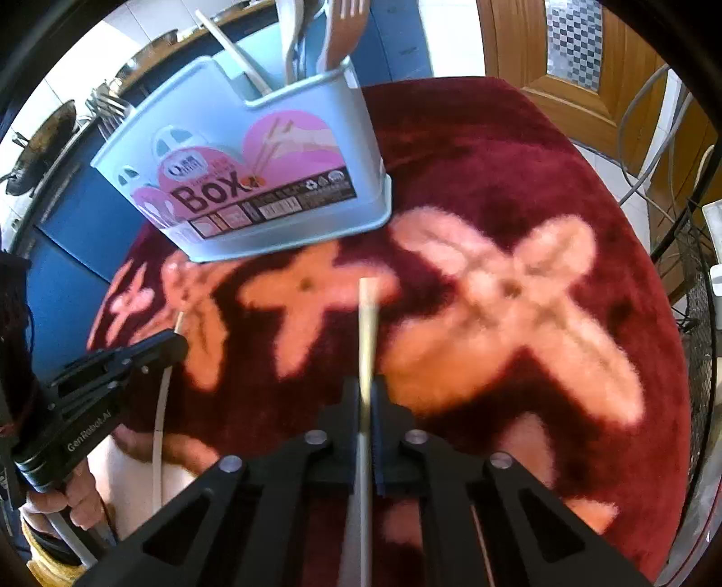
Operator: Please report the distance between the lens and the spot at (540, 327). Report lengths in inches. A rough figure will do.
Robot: Roughly 5 in from the viewpoint.
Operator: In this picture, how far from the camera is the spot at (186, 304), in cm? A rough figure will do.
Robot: Depth: 19 cm.
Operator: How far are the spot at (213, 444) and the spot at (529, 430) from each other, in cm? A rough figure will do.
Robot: It's about 16 cm.
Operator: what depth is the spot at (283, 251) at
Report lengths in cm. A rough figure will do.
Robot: It's about 18 cm away.
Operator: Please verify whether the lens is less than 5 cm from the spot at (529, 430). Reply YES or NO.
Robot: NO
